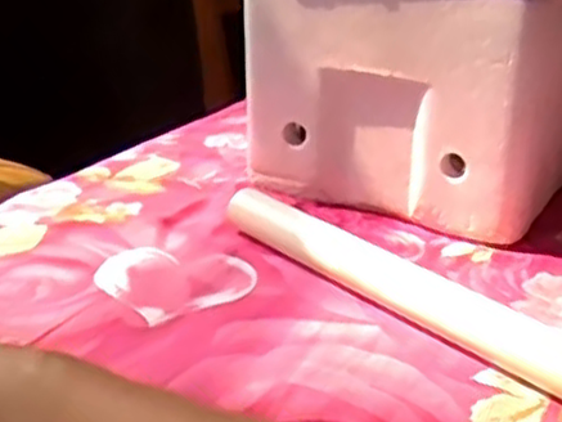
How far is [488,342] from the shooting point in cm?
57.5

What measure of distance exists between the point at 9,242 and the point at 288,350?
0.281 metres

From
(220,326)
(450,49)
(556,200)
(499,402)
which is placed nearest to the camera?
(499,402)

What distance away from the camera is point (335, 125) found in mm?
805

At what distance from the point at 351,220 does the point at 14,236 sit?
0.289 m

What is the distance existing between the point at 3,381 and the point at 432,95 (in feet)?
1.554

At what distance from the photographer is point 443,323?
59.7cm

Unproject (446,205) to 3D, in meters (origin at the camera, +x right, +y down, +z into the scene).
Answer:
(0.148, -0.005, 0.762)

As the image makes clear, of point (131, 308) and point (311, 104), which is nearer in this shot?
point (131, 308)

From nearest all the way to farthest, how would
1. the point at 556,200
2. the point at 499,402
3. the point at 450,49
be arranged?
1. the point at 499,402
2. the point at 450,49
3. the point at 556,200

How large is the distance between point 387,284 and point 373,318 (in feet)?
0.096

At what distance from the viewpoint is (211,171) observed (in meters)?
0.917

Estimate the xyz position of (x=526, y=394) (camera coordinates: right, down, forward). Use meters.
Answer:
(0.160, 0.120, 0.557)

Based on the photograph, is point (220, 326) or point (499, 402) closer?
point (499, 402)

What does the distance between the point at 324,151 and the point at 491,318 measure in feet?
0.947

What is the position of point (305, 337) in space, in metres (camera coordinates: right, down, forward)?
(0.018, 0.089, 0.618)

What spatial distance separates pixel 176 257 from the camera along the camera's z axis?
73.8cm

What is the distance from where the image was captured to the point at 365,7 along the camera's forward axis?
73.7cm

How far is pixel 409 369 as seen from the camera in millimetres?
582

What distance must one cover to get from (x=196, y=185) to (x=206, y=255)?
0.155 meters

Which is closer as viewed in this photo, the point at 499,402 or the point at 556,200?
the point at 499,402

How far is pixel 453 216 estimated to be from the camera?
0.763 metres

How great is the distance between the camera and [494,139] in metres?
0.718
